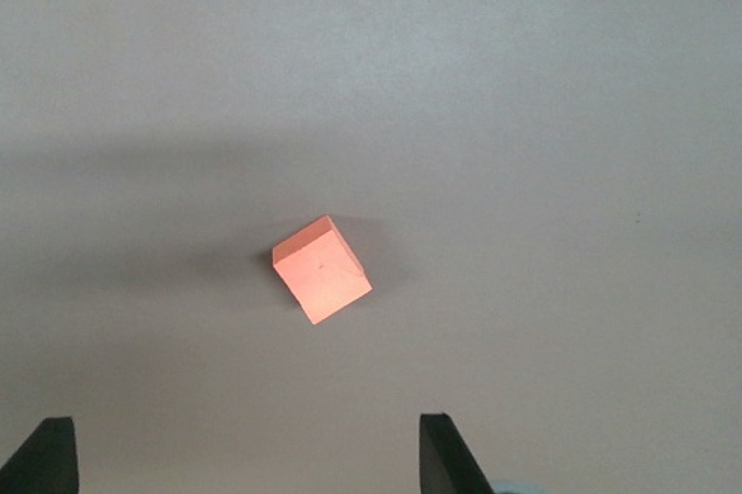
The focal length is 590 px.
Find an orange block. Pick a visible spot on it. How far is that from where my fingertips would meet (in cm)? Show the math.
Where the fingertips would meet: at (248, 425), depth ≈ 16.4 cm
Orange block: at (315, 262), depth ≈ 48.4 cm
Forward = object depth − fingertip depth = 48.4 − 16.4 = 32.0 cm
Right of the fingertips ≈ 3.4 cm
Down from the fingertips ≈ -1.9 cm
Total distance = √(forward² + right² + down²) = √(32.0² + 3.4² + (-1.9)²) = 32.2 cm
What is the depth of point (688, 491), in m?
0.582
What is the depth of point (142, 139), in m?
0.520
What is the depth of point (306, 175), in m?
0.525
